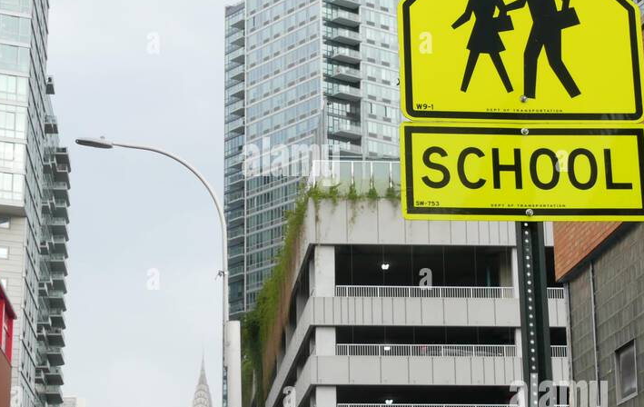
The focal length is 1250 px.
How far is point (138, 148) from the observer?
89.0ft

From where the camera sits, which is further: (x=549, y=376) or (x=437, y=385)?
(x=437, y=385)

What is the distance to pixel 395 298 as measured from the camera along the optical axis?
2459 inches

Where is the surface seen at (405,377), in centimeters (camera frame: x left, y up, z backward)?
(-406, -845, -6089)

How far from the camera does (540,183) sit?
4.62 m

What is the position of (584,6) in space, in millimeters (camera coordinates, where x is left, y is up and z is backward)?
(-1006, 754, -4824)

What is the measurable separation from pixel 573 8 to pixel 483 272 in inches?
2362

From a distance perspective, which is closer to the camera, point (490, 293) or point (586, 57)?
point (586, 57)

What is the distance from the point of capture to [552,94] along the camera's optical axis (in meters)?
4.71

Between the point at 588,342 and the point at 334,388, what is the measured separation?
4073cm

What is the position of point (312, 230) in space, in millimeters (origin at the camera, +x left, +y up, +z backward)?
(462, -1361, -63601)

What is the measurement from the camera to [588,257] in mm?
21055

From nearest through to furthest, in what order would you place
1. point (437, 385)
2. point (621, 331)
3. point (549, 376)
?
point (549, 376) < point (621, 331) < point (437, 385)

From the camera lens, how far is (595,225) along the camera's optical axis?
2106 centimetres

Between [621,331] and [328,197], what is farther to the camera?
[328,197]

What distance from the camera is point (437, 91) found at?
15.4ft

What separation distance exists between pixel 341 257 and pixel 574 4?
197 ft

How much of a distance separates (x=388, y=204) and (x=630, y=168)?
5940 cm

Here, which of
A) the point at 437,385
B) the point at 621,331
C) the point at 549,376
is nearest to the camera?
the point at 549,376

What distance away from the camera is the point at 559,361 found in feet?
205

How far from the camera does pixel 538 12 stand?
4773mm

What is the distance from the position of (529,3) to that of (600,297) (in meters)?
16.4

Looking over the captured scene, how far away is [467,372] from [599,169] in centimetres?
5715
